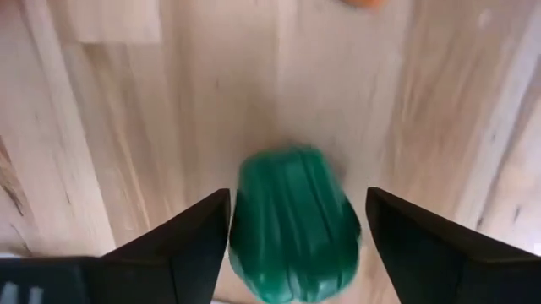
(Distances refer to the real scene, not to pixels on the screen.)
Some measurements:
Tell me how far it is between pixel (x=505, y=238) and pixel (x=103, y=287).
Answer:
It's about 15.3cm.
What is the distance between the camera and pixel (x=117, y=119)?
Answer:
Approximately 12.0cm.
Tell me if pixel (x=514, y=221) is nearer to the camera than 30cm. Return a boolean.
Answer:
True
